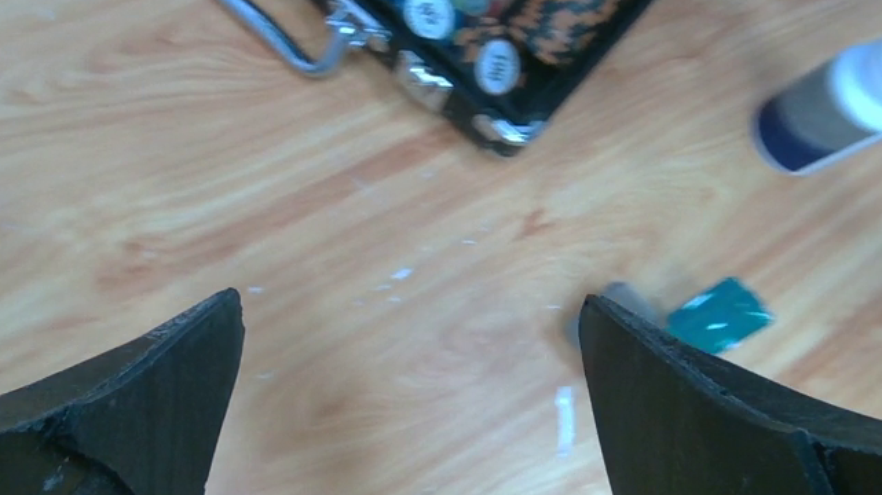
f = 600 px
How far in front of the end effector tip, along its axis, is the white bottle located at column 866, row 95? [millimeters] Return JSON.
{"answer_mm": 157}

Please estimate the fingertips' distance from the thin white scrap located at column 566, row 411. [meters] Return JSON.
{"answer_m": 0.172}

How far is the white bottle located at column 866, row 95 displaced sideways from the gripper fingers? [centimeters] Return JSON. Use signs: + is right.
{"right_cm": 22.2}

